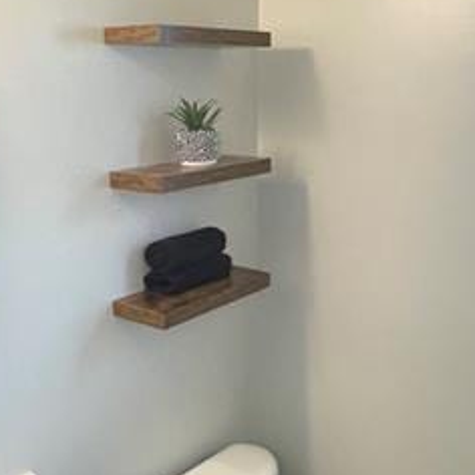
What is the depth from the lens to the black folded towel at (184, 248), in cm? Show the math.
Edge pixels: (143, 259), (226, 237)
Real size across the line of sight ≈ 20.7 cm
Apparent size = √((226 − 143)² + (259 − 237)²) = 86 px
Focal length ≈ 710 px
Depth = focal length × real size ÷ apparent size = 710 × 20.7 ÷ 86 = 170.9 cm
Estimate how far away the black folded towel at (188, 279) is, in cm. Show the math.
Edge pixels: (144, 289), (232, 266)
Real size across the line of sight ≈ 21.9 cm
Apparent size = √((232 − 144)² + (289 − 266)²) = 91 px
Depth = focal length × real size ÷ apparent size = 710 × 21.9 ÷ 91 = 170.9 cm
